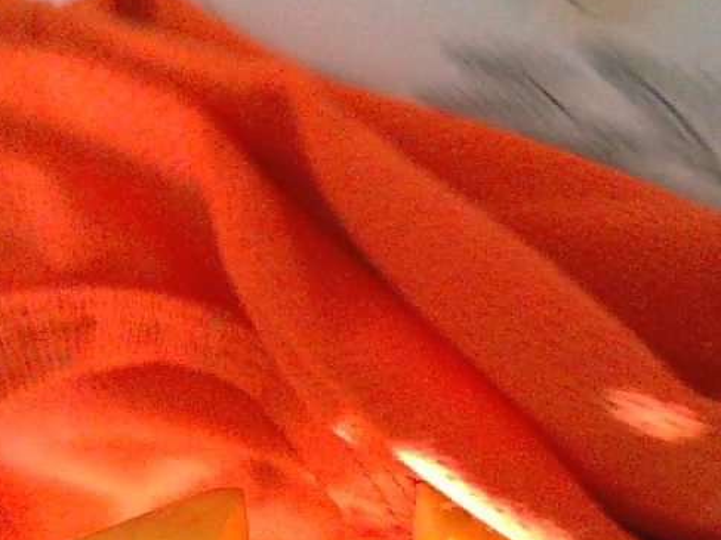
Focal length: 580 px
**The spot at (610, 93) — depth?
A: 11.0 cm
B: 6.7 cm**
B

**the depth at the spot at (644, 454)?
A: 6.7 cm
B: 2.8 cm
C: 10.4 cm
D: 4.3 cm**
A

**So how far away from us is the spot at (413, 162) in this picture?
A: 4.1 cm
B: 7.6 cm**
B

**Measure how far the spot at (304, 360) and the spot at (438, 286) are from each other.
A: 2.0 cm
B: 4.3 cm**
A

**What's the depth to the spot at (304, 360)?
A: 3.8 cm
B: 7.6 cm
C: 1.9 cm**
B

**Checking: how far is the spot at (160, 311) from my camera right now?
A: 8.6 cm
B: 4.1 cm**
A

